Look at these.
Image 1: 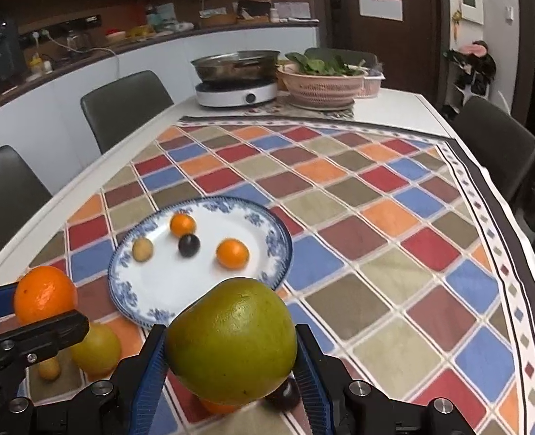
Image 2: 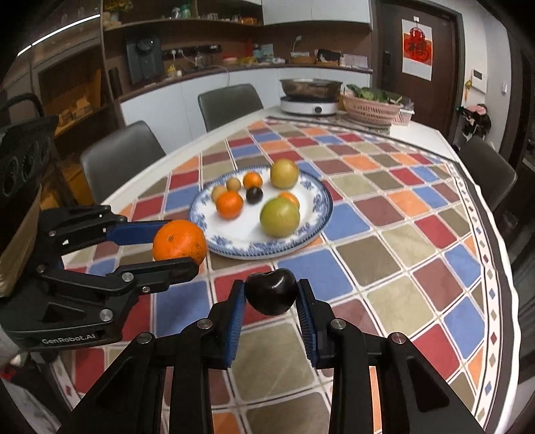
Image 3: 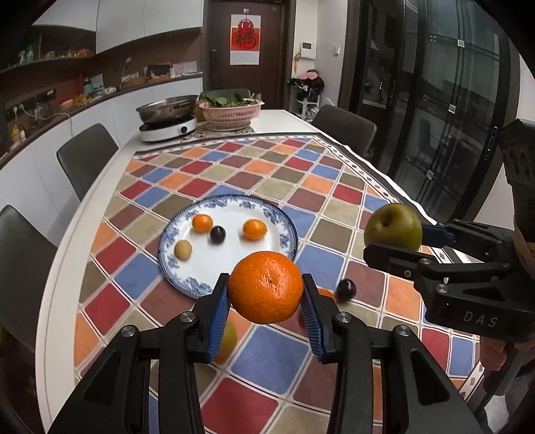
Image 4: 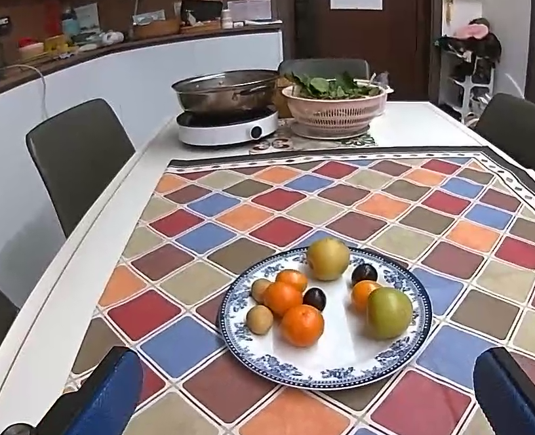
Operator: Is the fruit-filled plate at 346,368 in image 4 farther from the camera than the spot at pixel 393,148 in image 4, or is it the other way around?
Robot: The spot at pixel 393,148 in image 4
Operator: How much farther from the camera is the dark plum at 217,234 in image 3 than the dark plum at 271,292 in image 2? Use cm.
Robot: 20.0 cm
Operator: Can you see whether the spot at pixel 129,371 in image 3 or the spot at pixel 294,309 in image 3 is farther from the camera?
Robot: The spot at pixel 294,309 in image 3
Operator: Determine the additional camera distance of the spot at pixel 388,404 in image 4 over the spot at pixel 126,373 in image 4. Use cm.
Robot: 19.9 cm
